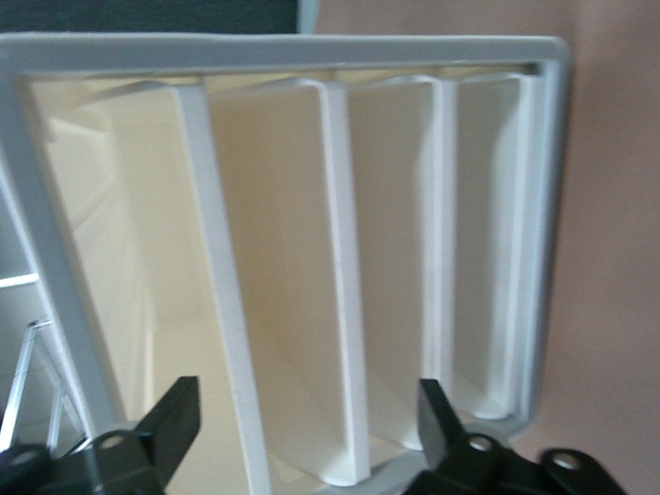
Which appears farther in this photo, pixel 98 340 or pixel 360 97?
pixel 360 97

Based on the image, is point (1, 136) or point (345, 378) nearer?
point (1, 136)

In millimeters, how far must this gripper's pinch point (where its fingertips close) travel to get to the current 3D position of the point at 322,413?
146

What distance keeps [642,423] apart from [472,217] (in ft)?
0.536

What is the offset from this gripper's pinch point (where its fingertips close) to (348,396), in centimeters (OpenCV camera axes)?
(1.9, 2.7, 8.1)

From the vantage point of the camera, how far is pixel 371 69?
199 millimetres

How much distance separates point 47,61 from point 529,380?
341 mm

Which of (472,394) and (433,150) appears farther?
(472,394)

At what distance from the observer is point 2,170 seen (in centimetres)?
14.1

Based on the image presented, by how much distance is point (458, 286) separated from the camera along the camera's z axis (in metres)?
0.328

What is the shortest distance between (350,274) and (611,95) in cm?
18.0

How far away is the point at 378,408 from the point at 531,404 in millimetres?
120

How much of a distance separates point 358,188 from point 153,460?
182 mm

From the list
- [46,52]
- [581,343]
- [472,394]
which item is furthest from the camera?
[472,394]

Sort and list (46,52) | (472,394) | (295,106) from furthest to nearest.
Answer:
(472,394) → (295,106) → (46,52)

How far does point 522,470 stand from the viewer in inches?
4.02

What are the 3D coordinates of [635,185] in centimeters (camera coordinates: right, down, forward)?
(16.9, -3.7, 22.1)

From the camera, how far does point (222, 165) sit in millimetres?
248

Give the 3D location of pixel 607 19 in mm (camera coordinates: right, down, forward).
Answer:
(152, -129, 220)

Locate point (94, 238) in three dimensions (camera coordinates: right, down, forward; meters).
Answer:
(-0.122, -0.007, 0.202)

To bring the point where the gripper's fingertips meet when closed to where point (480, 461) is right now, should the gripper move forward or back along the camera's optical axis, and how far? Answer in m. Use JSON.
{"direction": "back", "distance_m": 0.065}

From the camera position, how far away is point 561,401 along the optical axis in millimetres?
291

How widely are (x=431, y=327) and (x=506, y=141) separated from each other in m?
0.134

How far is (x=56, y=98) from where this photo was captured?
16.1 cm

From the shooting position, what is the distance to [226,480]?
0.263 metres

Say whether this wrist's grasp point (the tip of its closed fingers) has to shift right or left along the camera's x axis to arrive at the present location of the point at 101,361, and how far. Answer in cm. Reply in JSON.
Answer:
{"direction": "left", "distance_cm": 9.1}

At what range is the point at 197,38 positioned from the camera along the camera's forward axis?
15.6cm
